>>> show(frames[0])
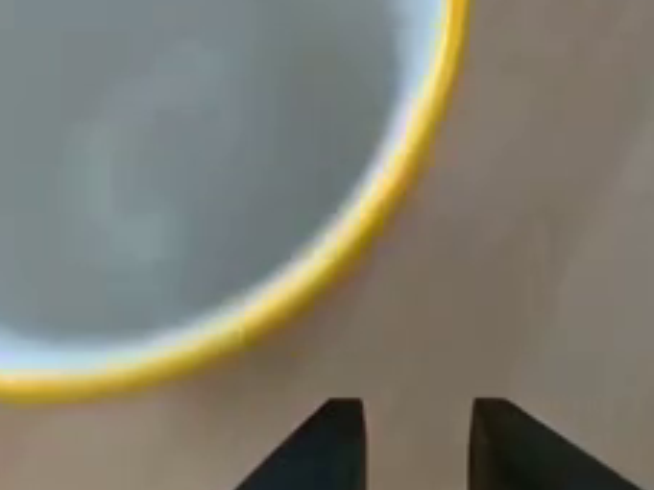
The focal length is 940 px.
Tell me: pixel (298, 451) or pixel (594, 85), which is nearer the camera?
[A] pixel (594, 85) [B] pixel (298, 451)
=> B
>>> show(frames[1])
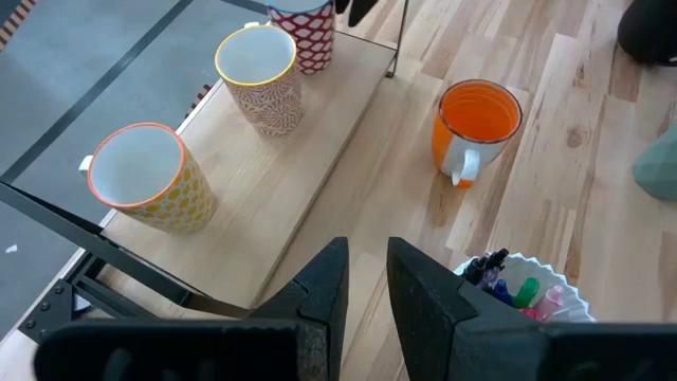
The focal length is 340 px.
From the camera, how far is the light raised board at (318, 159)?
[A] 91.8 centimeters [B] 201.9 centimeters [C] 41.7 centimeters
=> C
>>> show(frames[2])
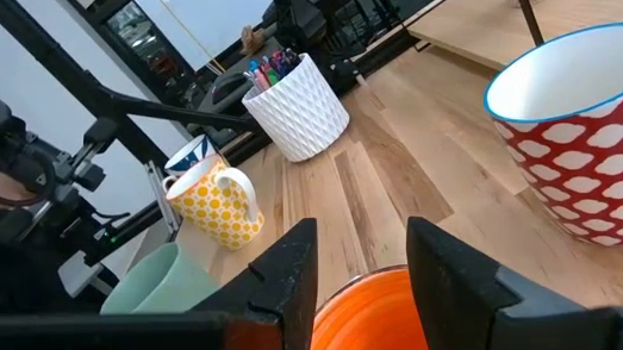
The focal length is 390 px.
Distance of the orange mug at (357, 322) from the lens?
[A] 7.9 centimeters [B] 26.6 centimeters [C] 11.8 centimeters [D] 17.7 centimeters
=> D
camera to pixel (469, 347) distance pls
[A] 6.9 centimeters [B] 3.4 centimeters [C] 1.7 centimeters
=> A
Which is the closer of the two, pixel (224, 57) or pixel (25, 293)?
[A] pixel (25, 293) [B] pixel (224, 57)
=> A
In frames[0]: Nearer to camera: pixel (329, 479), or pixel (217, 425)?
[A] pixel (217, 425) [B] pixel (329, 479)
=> B
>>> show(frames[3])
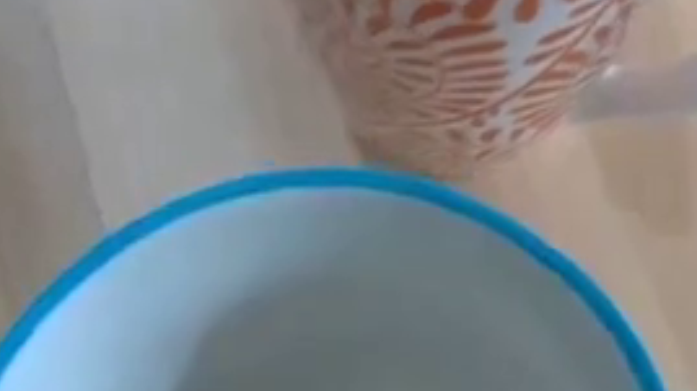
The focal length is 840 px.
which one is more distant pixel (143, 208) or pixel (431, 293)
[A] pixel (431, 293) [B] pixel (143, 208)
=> B
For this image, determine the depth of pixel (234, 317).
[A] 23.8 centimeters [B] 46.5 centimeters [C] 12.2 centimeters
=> C
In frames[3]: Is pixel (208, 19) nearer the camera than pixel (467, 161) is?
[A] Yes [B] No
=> B
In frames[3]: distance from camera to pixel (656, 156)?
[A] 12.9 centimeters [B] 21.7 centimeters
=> B
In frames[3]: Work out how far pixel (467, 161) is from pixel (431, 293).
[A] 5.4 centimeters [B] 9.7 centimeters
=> B
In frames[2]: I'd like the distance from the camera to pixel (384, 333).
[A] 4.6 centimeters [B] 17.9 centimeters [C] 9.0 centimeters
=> B
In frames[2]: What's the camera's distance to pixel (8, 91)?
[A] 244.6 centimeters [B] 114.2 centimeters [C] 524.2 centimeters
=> A
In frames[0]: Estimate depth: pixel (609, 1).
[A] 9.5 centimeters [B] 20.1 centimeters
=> B
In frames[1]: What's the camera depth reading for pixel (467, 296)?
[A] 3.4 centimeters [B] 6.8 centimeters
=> B
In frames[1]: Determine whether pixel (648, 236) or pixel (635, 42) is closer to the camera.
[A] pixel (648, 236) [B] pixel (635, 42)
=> A
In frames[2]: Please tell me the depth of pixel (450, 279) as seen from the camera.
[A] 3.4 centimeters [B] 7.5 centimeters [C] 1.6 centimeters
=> B
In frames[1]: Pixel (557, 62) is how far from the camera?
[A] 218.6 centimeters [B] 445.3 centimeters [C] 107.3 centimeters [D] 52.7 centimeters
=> D
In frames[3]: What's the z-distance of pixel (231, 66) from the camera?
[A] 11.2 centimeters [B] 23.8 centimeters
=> B
